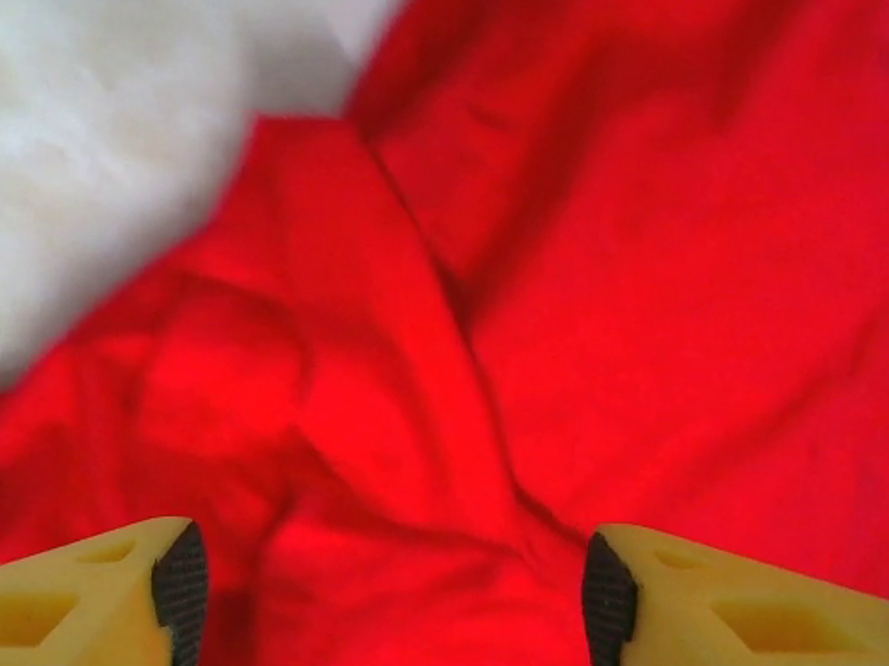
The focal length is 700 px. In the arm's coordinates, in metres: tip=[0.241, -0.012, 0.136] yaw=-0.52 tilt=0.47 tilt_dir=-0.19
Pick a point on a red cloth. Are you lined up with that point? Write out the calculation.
Red cloth: at (617, 257)
Spot straight below the gripper: (229, 328)
Error right in the image ≈ 0.134 m
Error up in the image ≈ 0.003 m
Image right, in the arm's axes = (cos(yaw), sin(yaw)) = (cos(-0.52), sin(-0.52)) = (0.868, -0.497)
Image up, in the arm's axes = (-sin(yaw), cos(yaw)) = (0.497, 0.868)
Move = error right × image right + error up × image up = 0.134 × (0.868, -0.497) + 0.003 × (0.497, 0.868) = (0.118, -0.064) m
New position = tip + move = (0.241, -0.012) + (0.118, -0.064) = (0.359, -0.076) m
Distance to move = √(0.118² + (-0.064)²) = 0.134 m
Lined up (within 0.02 m)? 0.134 ≥ 0.02, so no
